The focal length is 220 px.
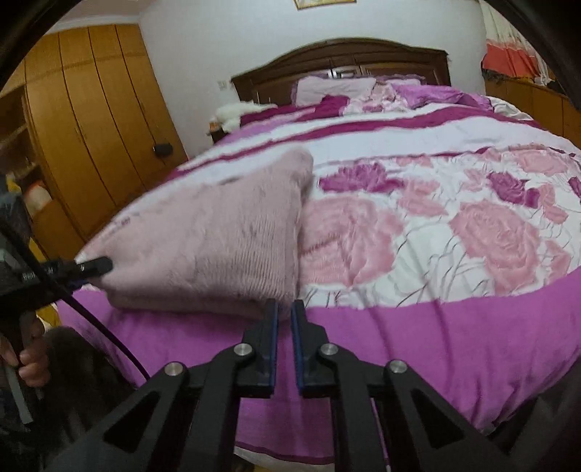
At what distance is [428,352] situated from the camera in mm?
96

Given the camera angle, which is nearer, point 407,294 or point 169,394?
point 169,394

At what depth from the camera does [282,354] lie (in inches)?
5.00

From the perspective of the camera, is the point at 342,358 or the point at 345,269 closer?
the point at 342,358

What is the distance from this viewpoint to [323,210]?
215 mm

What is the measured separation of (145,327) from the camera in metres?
0.18

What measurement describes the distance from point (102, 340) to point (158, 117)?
8.459ft

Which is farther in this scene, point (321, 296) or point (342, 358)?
point (321, 296)

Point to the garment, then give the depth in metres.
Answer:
[218,225], 0.177 metres

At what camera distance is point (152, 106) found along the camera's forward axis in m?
1.77

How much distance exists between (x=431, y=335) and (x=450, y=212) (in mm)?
124

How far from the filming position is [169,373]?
59mm

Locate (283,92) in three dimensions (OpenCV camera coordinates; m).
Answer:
(0.032, -1.390, 1.630)

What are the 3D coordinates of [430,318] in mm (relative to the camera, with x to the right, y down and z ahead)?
(91, 42, 107)

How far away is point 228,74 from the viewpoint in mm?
1682

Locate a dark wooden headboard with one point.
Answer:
(345, 58)

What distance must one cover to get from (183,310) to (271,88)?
211.2cm

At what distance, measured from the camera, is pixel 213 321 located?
16.4 centimetres

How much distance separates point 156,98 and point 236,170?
7.880ft

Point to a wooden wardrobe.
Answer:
(91,127)
